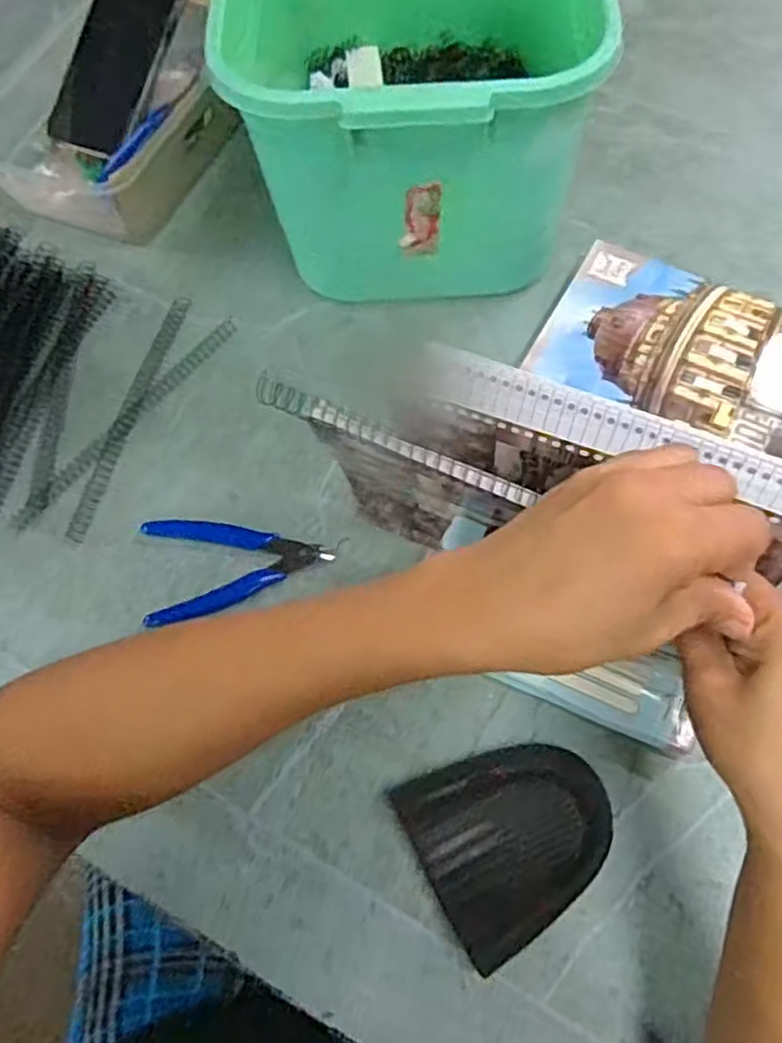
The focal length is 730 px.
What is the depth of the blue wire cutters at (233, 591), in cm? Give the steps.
Edge pixels: (143, 626), (335, 556)
Real span: about 13.4 cm
Span in pixels = sqrt((335 - 143)^2 + (626 - 556)^2) = 204 px
Depth = focal length * real span / span in pixels = 730 * 13.4 / 204 = 48.0 cm
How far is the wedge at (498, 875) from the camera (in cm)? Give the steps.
Edge pixels: (403, 780), (499, 969)
Real span: about 11.7 cm
Span in pixels = sqrt((499 - 403)^2 + (969 - 780)^2) = 212 px
Depth = focal length * real span / span in pixels = 730 * 11.7 / 212 = 40.3 cm
